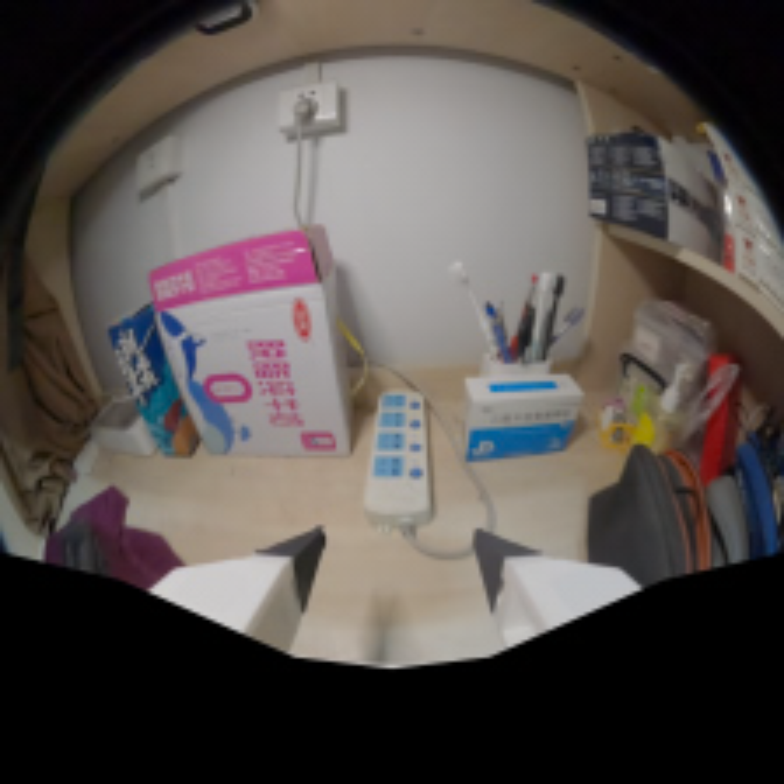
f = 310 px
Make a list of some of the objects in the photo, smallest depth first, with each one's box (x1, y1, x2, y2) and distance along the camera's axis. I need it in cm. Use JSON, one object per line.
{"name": "blue snack package", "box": [108, 304, 200, 455], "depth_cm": 28.4}
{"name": "toothbrush", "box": [448, 262, 500, 357], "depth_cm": 29.0}
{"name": "pink and white box", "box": [150, 228, 350, 455], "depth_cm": 30.3}
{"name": "white power strip", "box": [364, 392, 434, 532], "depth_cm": 33.2}
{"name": "pen", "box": [518, 276, 539, 360], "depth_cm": 33.2}
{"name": "blue and white box", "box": [466, 374, 584, 462], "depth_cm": 33.4}
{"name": "pen holder", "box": [480, 354, 553, 378], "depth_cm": 37.0}

